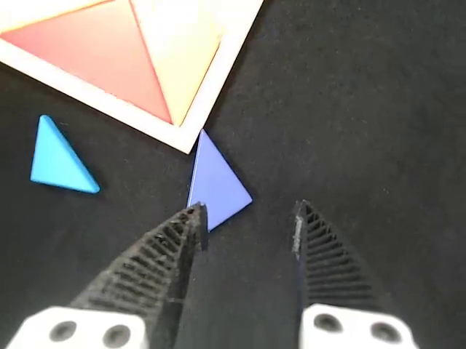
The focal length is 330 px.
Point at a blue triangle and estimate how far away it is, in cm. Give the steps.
Position in the image: (215, 185)
Edges: (190, 191), (228, 165)
Size in the image = √((228 − 190)² + (191 − 165)²) = 46 px
Physical size ≈ 2.5 cm
Distance = focal length × physical size / size in the image = 330 × 2.5 / 46 = 17.9 cm
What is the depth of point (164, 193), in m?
0.183
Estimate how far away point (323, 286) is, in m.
0.088
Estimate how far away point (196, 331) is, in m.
0.186
